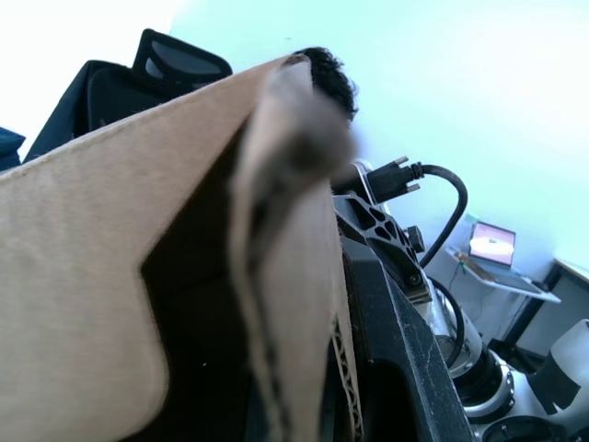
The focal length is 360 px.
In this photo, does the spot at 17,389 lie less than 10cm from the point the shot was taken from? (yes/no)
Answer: Yes.
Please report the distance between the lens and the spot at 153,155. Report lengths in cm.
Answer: About 5.0cm.
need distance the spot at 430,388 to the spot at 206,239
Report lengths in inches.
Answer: About 1.7in.
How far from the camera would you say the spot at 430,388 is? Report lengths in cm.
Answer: About 5.9cm.
